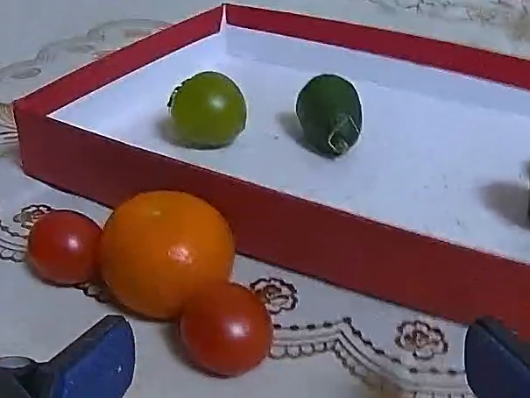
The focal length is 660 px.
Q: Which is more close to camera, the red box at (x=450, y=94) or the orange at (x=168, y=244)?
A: That would be the orange.
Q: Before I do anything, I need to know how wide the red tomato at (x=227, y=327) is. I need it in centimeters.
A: Around 2.6 centimeters, I'd say.
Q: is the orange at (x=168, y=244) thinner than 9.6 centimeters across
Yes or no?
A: Yes.
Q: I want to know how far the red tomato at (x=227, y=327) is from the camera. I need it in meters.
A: About 0.181 meters.
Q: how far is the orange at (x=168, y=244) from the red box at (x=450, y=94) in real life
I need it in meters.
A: I'd say 0.222 meters.
